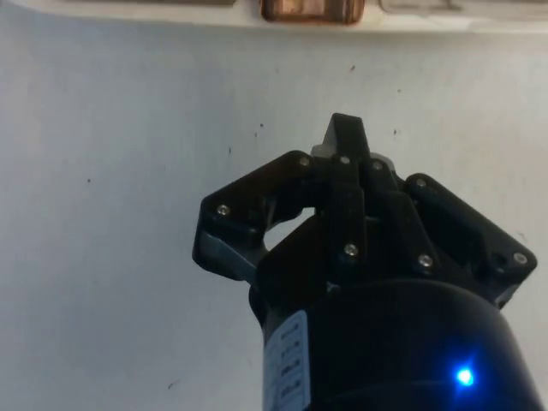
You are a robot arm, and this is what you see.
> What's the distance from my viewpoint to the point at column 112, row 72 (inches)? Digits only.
15.2
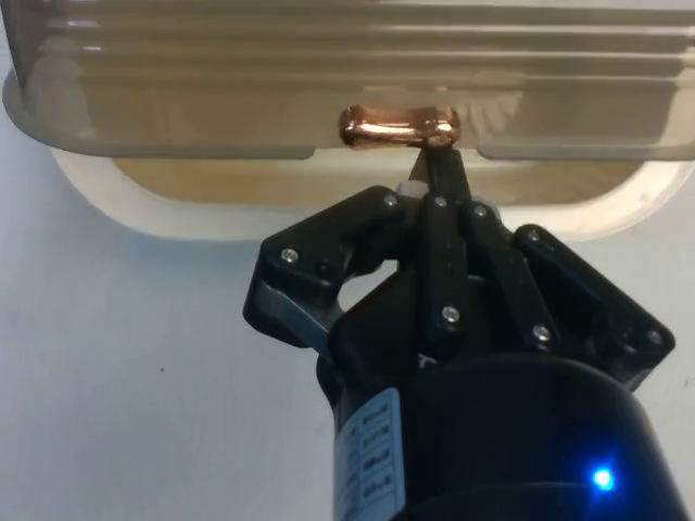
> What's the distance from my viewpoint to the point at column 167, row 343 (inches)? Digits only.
21.0
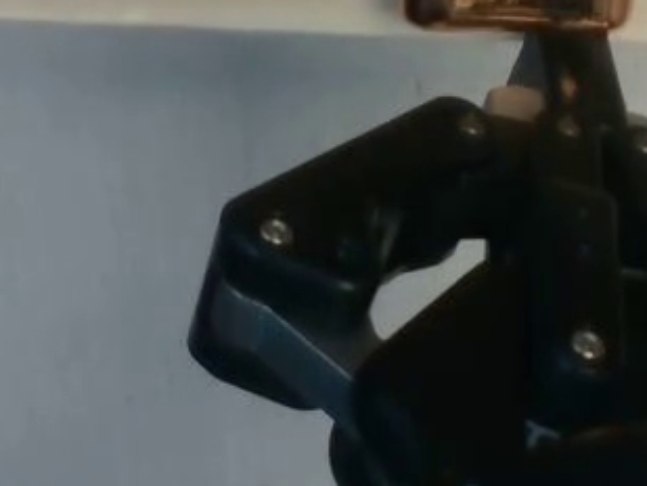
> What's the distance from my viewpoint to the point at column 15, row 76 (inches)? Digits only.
16.4
